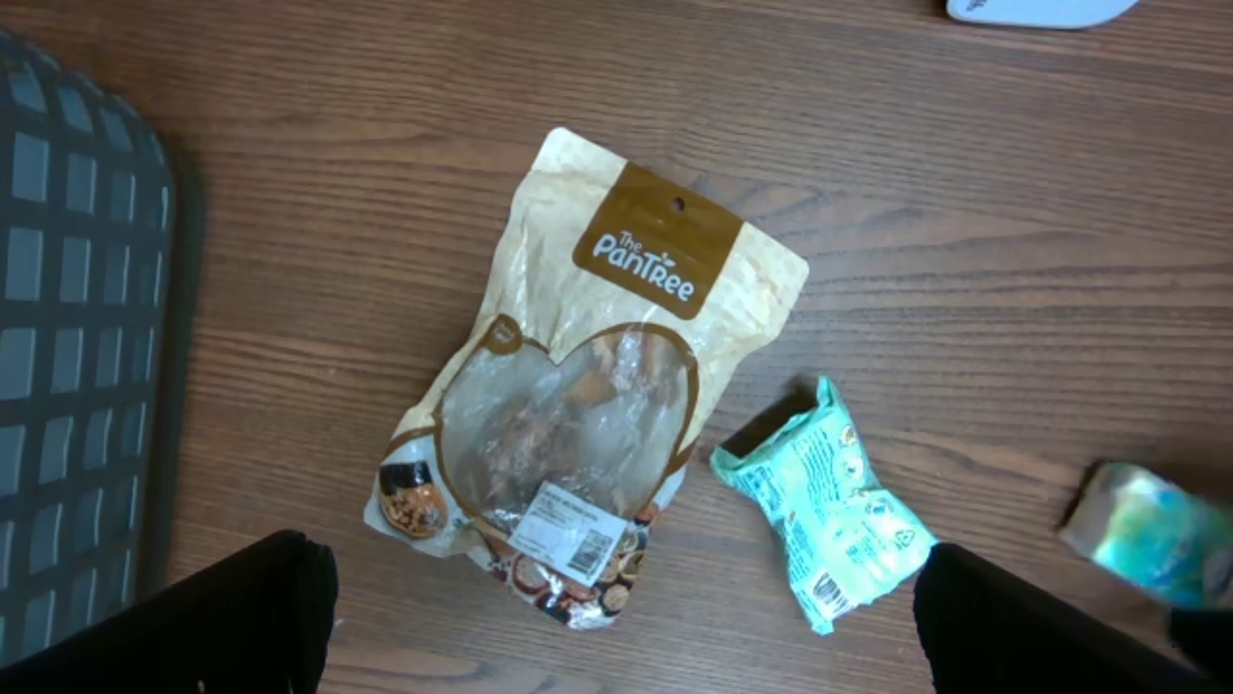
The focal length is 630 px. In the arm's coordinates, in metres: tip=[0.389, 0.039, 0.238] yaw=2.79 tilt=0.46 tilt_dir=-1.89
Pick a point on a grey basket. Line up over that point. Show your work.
Grey basket: pixel (87, 186)
Where the gripper would land: (623, 417)
Gap right in the picture: about -0.216 m
Gap up in the picture: about 0.098 m
Picture right, in the arm's axes = (cos(yaw), sin(yaw)) = (cos(2.79), sin(2.79)) = (-0.939, 0.344)
Picture up, in the arm's axes = (-sin(yaw), cos(yaw)) = (-0.344, -0.939)
Move = gap right * picture right + gap up * picture up = -0.216 * (-0.939, 0.344) + 0.098 * (-0.344, -0.939) = (0.169, -0.166) m
New position = tip + move = (0.389, 0.039) + (0.169, -0.166) = (0.558, -0.127) m
Length of the move = sqrt(0.169^2 + (-0.166)^2) = 0.237 m
Lined up before the move (within 0.02 m)? 0.237 >= 0.02, so no
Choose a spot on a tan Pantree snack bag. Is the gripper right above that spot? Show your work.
Tan Pantree snack bag: pixel (644, 288)
Where the gripper would land: (623, 417)
Gap right in the picture: about 0.009 m
Gap up in the picture: about 0.064 m
Picture right, in the arm's axes = (cos(yaw), sin(yaw)) = (cos(2.79), sin(2.79)) = (-0.939, 0.344)
Picture up, in the arm's axes = (-sin(yaw), cos(yaw)) = (-0.344, -0.939)
Move = gap right * picture right + gap up * picture up = 0.009 * (-0.939, 0.344) + 0.064 * (-0.344, -0.939) = (-0.030, -0.057) m
New position = tip + move = (0.389, 0.039) + (-0.030, -0.057) = (0.359, -0.018) m
Length of the move = sqrt((-0.030)^2 + (-0.057)^2) = 0.064 m
Lined up (within 0.02 m)? 0.064 >= 0.02, so no
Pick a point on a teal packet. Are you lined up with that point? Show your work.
Teal packet: pixel (858, 540)
Where the gripper would land: (623, 417)
Gap right in the picture: about 0.118 m
Gap up in the picture: about -0.060 m
Picture right, in the arm's axes = (cos(yaw), sin(yaw)) = (cos(2.79), sin(2.79)) = (-0.939, 0.344)
Picture up, in the arm's axes = (-sin(yaw), cos(yaw)) = (-0.344, -0.939)
Move = gap right * picture right + gap up * picture up = 0.118 * (-0.939, 0.344) + (-0.060) * (-0.344, -0.939) = (-0.090, 0.097) m
New position = tip + move = (0.389, 0.039) + (-0.090, 0.097) = (0.299, 0.136) m
Length of the move = sqrt((-0.090)^2 + 0.097^2) = 0.132 m
Lined up (within 0.02 m)? 0.132 >= 0.02, so no
